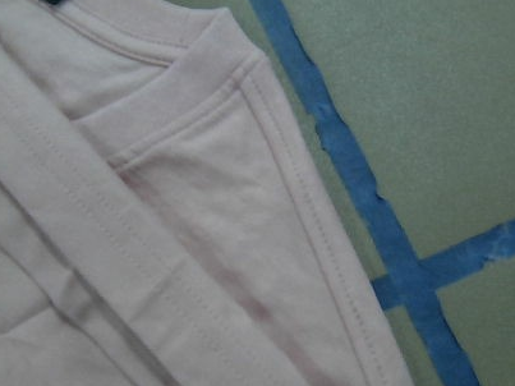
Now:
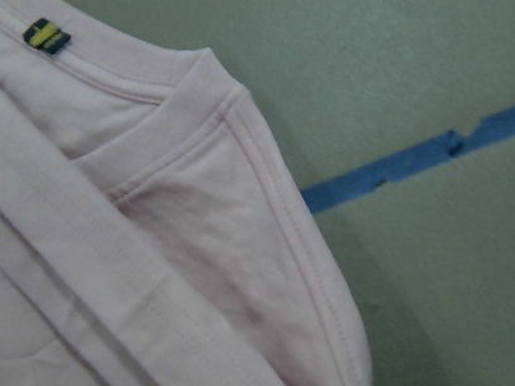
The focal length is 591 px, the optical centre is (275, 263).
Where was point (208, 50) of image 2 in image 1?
moved
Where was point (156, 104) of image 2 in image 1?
moved
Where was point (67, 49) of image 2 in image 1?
moved
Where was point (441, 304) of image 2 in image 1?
out of view
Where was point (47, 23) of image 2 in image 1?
moved
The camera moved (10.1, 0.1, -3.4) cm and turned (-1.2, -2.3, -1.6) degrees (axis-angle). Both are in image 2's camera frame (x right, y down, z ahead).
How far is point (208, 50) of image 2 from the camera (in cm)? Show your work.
Same point in image 1: it moved, so can't triangulate
Depth by eye ≈ 21.8 cm
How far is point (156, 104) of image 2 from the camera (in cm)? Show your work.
Same point in image 1: it moved, so can't triangulate
Depth by eye ≈ 21.6 cm
